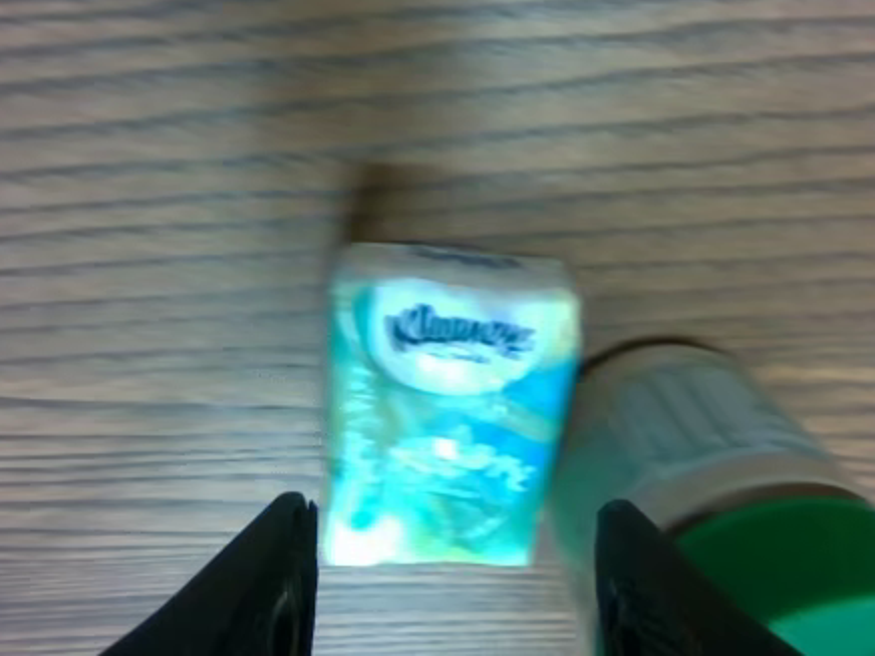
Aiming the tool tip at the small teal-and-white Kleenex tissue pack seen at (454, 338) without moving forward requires 4 millimeters to the left and 9 millimeters up.
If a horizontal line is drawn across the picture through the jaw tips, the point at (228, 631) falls below it.
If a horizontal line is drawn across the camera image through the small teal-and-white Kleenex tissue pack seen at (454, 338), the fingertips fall below it.
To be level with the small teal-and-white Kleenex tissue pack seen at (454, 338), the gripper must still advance 42 millimeters.
